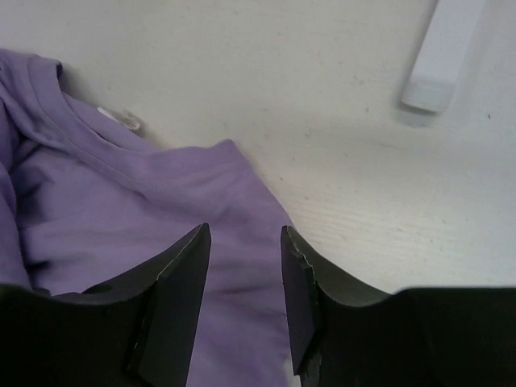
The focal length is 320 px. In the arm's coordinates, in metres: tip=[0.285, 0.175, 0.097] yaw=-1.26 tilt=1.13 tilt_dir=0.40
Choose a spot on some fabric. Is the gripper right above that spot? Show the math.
Fabric: at (95, 201)
Going straight down, the gripper lands at: (267, 246)
Gap right in the image ≈ -0.133 m
Gap up in the image ≈ 0.033 m
Image right, in the arm's axes = (cos(yaw), sin(yaw)) = (cos(-1.26), sin(-1.26)) = (0.306, -0.952)
Image up, in the arm's axes = (-sin(yaw), cos(yaw)) = (0.952, 0.306)
Move = gap right × image right + gap up × image up = -0.133 × (0.306, -0.952) + 0.033 × (0.952, 0.306) = (-0.009, 0.137) m
New position = tip + move = (0.285, 0.175) + (-0.009, 0.137) = (0.276, 0.312) m
Distance to move = √((-0.009)² + 0.137²) = 0.137 m
Lined up (within 0.02 m)? 0.137 ≥ 0.02, so no
